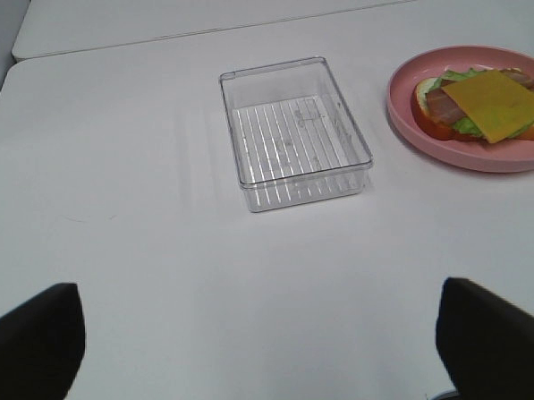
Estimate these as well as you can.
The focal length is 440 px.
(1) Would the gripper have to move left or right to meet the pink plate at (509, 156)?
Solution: Looks like right.
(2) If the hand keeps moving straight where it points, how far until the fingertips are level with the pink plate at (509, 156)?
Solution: The pink plate at (509, 156) is 352 millimetres ahead.
